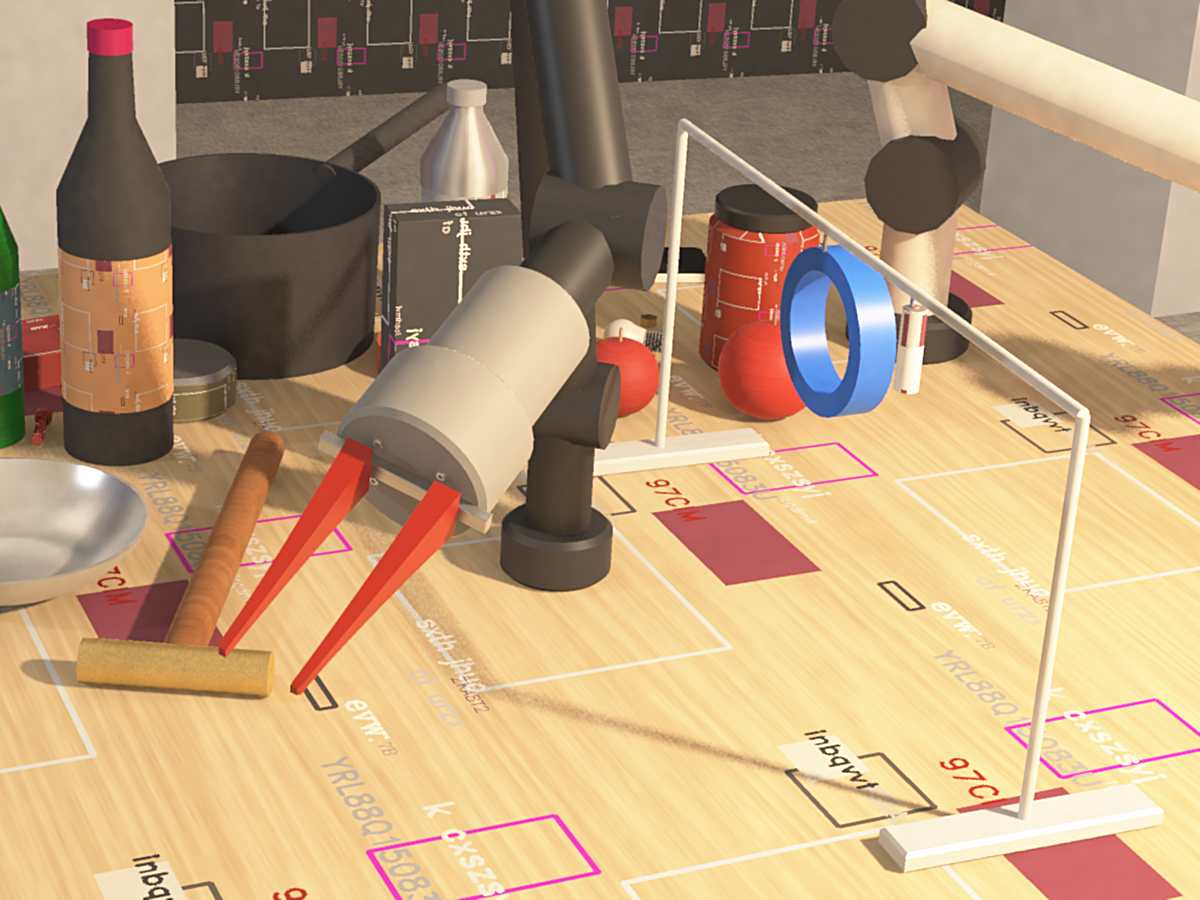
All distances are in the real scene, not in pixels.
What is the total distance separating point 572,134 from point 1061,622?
51.9cm

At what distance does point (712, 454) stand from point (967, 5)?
12.814 ft

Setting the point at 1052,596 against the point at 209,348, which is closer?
the point at 1052,596

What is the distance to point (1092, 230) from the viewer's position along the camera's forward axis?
168.55 inches

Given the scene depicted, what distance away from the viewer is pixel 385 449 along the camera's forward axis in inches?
46.14

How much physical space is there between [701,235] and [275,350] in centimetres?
50.9

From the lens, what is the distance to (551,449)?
1573 mm

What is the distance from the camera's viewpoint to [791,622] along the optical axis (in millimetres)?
1581

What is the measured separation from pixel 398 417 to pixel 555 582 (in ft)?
1.50

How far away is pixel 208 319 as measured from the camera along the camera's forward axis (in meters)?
1.87

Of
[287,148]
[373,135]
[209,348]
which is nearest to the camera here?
[209,348]

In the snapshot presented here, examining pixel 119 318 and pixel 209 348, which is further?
pixel 209 348

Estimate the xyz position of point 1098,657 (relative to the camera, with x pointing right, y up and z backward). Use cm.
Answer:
(30.9, -12.9, -156.2)

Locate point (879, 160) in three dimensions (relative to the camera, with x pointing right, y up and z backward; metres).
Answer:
(0.216, 0.223, -1.942)

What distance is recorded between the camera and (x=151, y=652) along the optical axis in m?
1.45

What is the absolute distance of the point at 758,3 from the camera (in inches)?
209.52

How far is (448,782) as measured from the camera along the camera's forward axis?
4.544 feet
